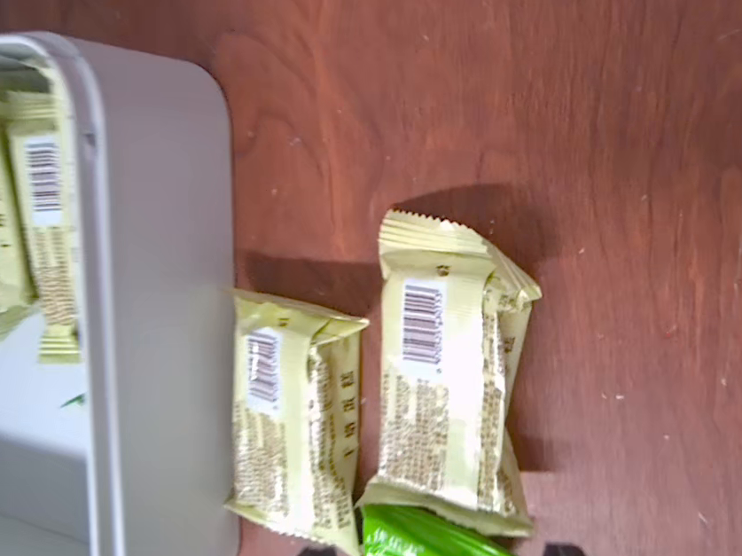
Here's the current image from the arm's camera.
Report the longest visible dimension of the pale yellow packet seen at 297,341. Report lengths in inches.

2.8 inches

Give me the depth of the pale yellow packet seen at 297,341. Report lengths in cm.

18.0 centimeters

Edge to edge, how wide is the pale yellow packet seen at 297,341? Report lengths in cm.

4.2 centimeters

